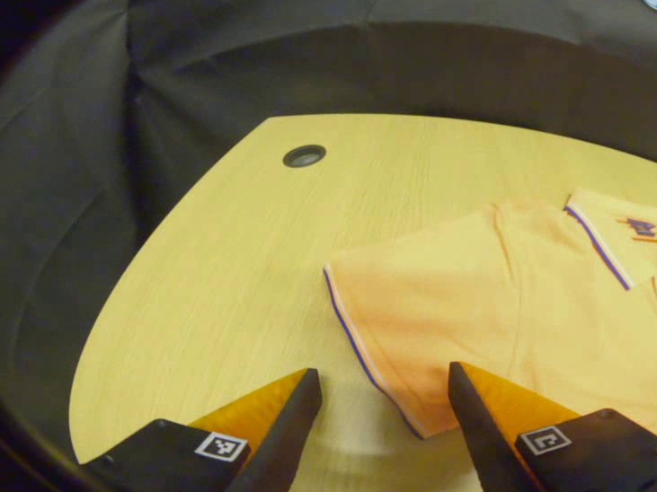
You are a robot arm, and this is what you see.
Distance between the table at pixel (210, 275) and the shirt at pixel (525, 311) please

They're about 254 millimeters apart.

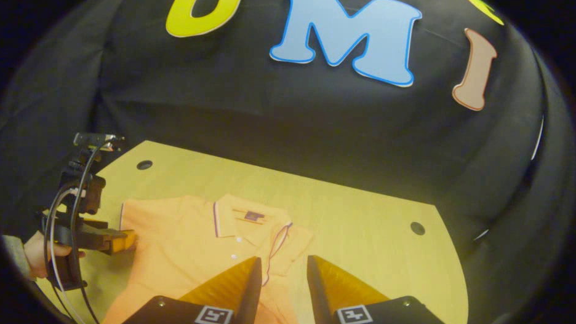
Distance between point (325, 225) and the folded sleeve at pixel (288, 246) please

They're about 127 millimeters apart.

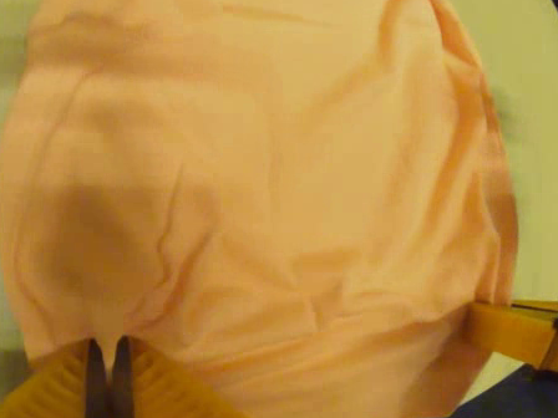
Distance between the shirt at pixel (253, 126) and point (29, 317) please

They're about 133 millimeters apart.

